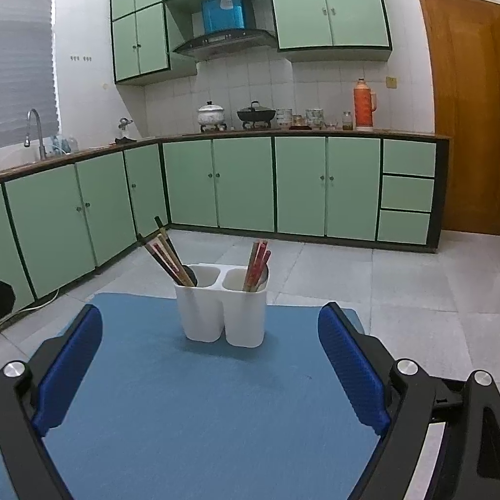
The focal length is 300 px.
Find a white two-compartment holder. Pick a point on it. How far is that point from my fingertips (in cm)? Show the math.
Where the fingertips would meet: pixel (212, 306), depth ≈ 12.9 cm
White two-compartment holder: pixel (214, 306), depth ≈ 46.1 cm
Forward = object depth - fingertip depth = 46.1 - 12.9 = 33.2 cm
Right of the fingertips ≈ 0.5 cm
Down from the fingertips ≈ 9.3 cm
Distance = √(forward² + right² + down²) = √(33.2² + 0.5² + 9.3²) = 34.5 cm
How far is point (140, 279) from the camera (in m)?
1.751
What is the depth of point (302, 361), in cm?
42.2
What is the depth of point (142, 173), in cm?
219.5
